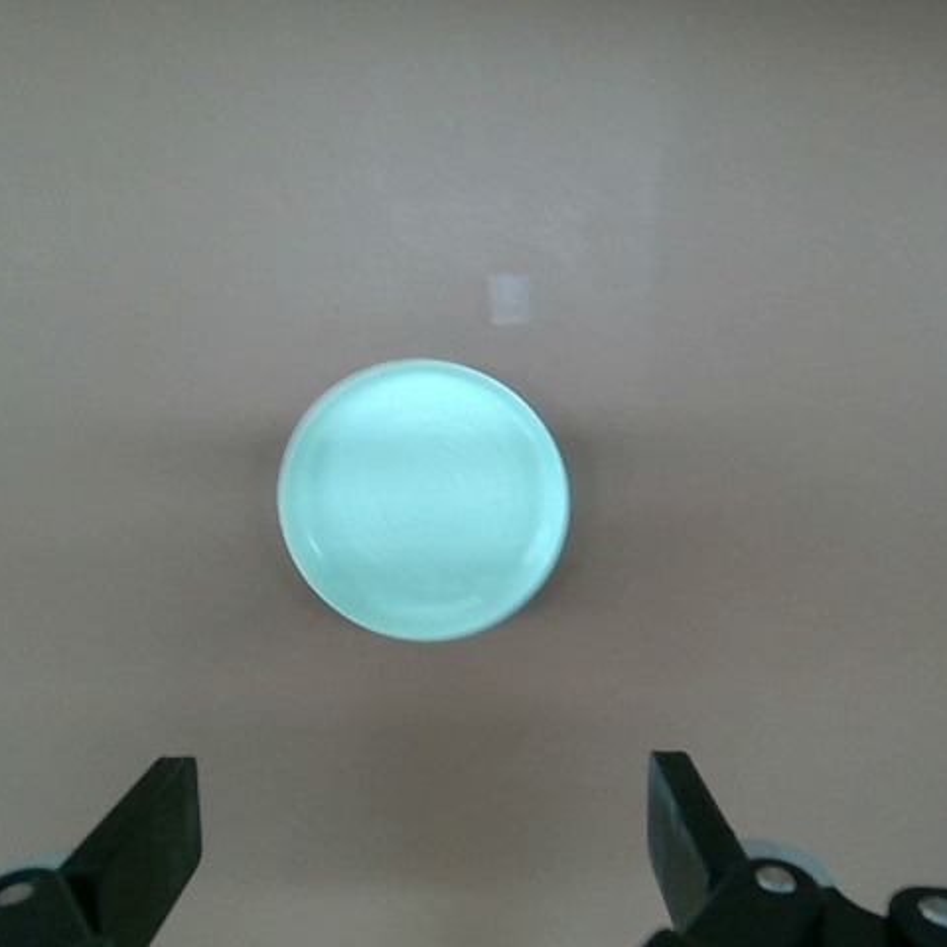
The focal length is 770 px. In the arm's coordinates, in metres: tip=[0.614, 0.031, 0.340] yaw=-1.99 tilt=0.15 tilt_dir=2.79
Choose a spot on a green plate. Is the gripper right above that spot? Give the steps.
Green plate: pixel (423, 502)
Where the gripper would land: (449, 453)
Gap right in the image ≈ -0.018 m
Gap up in the image ≈ -0.032 m
Image right, in the arm's axes = (cos(yaw), sin(yaw)) = (cos(-1.99), sin(-1.99)) = (-0.407, -0.913)
Image up, in the arm's axes = (-sin(yaw), cos(yaw)) = (0.913, -0.407)
Move = gap right × image right + gap up × image up = -0.018 × (-0.407, -0.913) + (-0.032) × (0.913, -0.407) = (-0.022, 0.029) m
Goal = tip + move = (0.614, 0.031) + (-0.022, 0.029) = (0.592, 0.060) m
Distance to move = √((-0.022)² + 0.029²) = 0.036 m
Lined up (within 0.02 m)? 0.036 ≥ 0.02, so no
